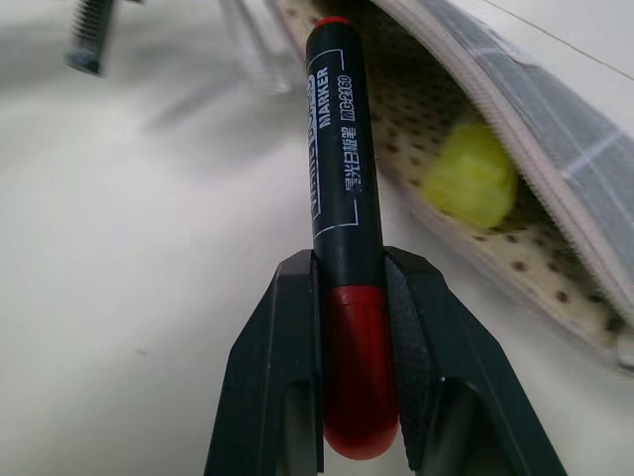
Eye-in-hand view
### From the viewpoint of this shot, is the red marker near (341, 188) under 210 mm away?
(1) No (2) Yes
(2)

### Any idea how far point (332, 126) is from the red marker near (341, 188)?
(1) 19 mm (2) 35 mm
(1)

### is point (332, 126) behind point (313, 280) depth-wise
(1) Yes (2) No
(1)

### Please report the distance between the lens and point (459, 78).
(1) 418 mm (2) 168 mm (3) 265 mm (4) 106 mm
(4)

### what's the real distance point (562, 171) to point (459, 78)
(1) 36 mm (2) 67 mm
(1)

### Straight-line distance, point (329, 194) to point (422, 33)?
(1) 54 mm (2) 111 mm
(1)

